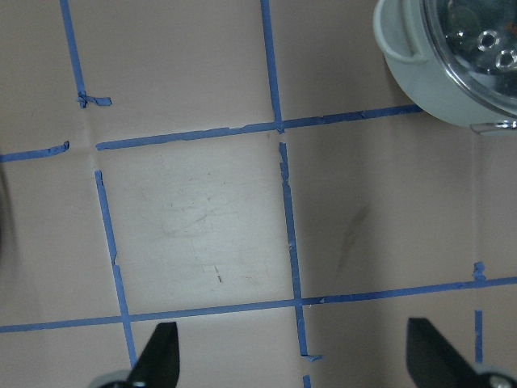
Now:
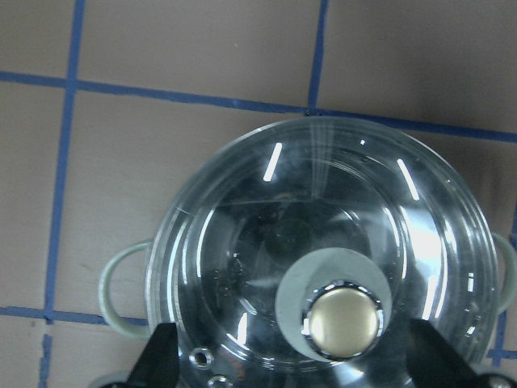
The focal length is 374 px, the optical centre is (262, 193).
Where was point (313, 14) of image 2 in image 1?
out of view
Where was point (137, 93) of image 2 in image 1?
out of view
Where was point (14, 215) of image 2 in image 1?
[235, 46]
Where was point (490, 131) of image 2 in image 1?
out of view
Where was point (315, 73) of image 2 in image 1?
out of view
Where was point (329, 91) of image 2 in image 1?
out of view
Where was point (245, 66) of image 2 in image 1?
out of view
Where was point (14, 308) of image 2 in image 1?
[250, 127]
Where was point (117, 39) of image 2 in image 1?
out of view
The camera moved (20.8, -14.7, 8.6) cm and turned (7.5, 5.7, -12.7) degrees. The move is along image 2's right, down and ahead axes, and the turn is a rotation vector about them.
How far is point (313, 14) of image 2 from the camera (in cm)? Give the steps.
In image 1: out of view, so can't triangulate
Depth ~ 38.0 cm
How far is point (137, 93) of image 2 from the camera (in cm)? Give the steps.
In image 1: out of view, so can't triangulate
Depth ~ 37.8 cm
